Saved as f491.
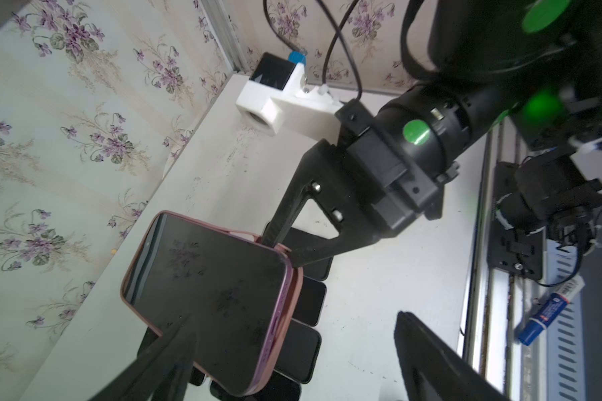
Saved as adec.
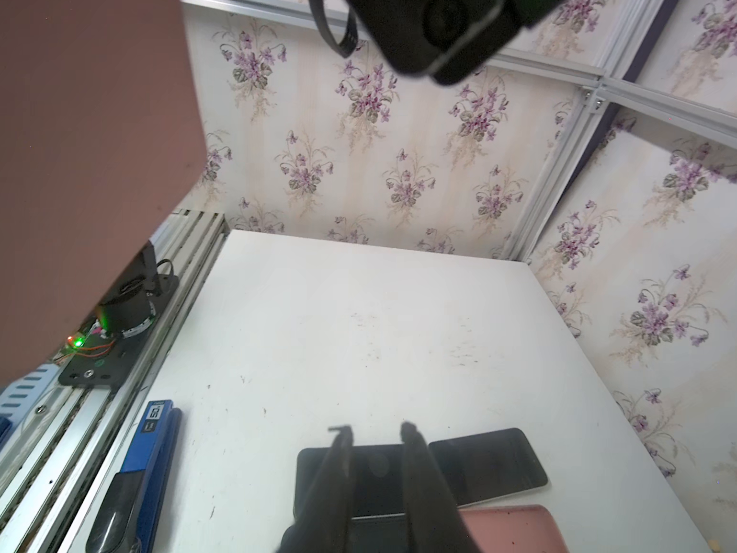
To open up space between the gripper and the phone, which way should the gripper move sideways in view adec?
left
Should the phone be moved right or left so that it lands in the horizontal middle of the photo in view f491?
right
